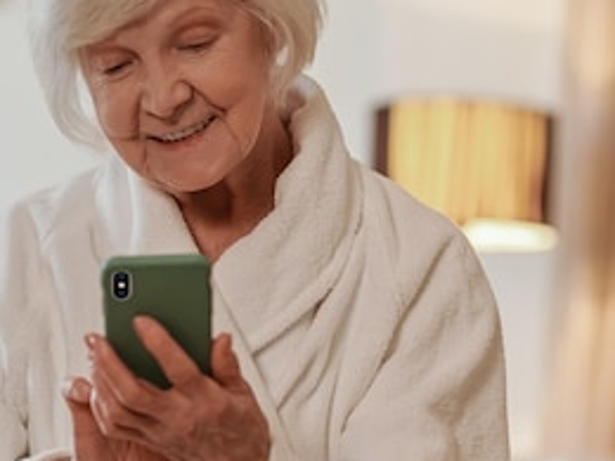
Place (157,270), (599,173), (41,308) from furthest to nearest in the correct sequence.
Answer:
(599,173)
(41,308)
(157,270)

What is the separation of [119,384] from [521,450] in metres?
2.84

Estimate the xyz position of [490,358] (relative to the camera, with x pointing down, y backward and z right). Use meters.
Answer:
(0.12, -2.11, 0.18)

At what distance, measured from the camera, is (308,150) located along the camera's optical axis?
217 centimetres

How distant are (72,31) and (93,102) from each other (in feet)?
0.31

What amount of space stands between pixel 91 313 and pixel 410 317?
31 cm

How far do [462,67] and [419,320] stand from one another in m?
2.57

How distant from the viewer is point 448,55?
15.2 feet

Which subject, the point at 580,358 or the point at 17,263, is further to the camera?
the point at 580,358

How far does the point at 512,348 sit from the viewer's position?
4570 mm

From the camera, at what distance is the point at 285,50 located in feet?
7.08

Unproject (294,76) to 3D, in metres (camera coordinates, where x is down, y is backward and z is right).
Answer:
(-0.15, -2.17, -0.01)

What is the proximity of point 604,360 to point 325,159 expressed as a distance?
2333mm

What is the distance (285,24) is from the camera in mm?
2106

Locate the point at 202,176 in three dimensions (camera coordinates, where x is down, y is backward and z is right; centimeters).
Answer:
(-5, -210, -10)

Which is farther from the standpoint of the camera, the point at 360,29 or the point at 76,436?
the point at 360,29

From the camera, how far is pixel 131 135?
2.09m

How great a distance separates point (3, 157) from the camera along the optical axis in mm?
4997

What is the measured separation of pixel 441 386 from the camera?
2044 mm

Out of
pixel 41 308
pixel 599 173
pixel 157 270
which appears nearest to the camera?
pixel 157 270

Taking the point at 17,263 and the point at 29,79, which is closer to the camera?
the point at 17,263

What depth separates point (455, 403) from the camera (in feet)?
6.76

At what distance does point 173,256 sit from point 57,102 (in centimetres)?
41
